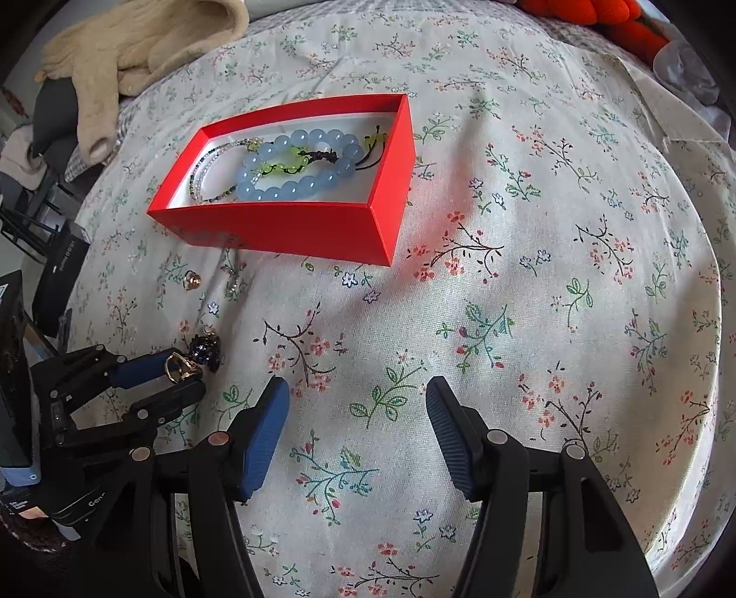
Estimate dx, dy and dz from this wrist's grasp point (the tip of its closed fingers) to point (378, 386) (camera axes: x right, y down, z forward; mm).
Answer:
(8, 3, 15)

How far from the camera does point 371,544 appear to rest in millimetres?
116

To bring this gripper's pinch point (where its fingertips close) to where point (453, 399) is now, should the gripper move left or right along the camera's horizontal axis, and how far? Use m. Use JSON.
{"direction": "right", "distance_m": 0.033}

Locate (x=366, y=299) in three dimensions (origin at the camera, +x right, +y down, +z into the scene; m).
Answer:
(0.004, -0.006, 0.160)

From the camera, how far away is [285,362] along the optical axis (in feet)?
0.52

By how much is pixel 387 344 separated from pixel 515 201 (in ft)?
0.42

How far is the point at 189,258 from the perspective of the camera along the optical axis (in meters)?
0.21

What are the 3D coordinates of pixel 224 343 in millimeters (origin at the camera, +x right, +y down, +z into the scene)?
(-90, 21, 172)

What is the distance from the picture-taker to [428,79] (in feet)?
0.69

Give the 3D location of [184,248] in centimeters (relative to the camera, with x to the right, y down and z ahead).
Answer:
(-15.6, -5.6, 21.3)

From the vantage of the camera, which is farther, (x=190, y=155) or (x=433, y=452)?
(x=190, y=155)

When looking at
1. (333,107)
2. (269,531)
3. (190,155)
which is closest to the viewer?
(269,531)

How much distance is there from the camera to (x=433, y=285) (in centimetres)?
15.1

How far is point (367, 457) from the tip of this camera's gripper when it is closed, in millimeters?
37

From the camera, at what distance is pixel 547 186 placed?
156mm

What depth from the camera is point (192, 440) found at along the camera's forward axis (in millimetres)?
159

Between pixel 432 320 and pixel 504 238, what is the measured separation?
0.07m

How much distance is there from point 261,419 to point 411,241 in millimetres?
130

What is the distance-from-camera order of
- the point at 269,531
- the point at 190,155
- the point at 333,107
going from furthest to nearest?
1. the point at 190,155
2. the point at 333,107
3. the point at 269,531

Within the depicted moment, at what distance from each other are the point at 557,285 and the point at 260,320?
18.1 centimetres

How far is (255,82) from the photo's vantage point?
1.028ft

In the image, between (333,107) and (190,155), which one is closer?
(333,107)

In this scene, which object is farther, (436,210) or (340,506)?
(436,210)

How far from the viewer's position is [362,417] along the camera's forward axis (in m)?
0.14

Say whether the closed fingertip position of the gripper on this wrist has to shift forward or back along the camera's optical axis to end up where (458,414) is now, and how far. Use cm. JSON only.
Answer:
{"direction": "back", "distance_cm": 4.2}

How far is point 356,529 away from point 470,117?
0.30 metres

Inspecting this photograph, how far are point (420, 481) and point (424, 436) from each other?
0.02 meters
